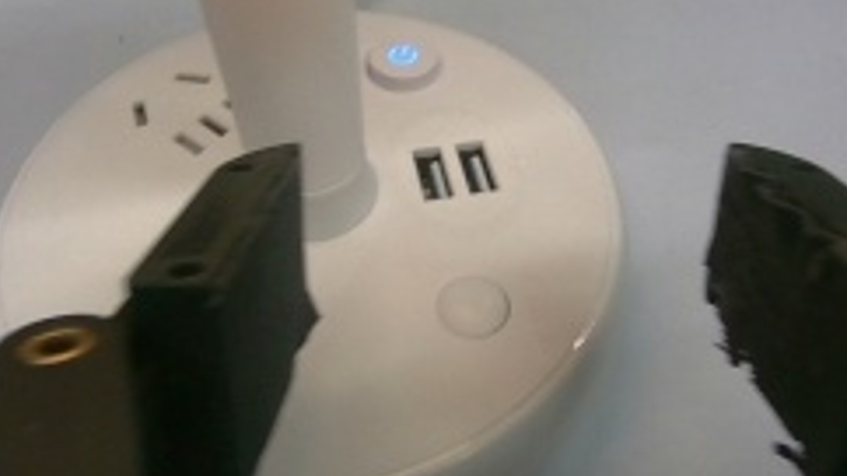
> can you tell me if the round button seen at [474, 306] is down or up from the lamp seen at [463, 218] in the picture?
down
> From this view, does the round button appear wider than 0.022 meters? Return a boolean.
False
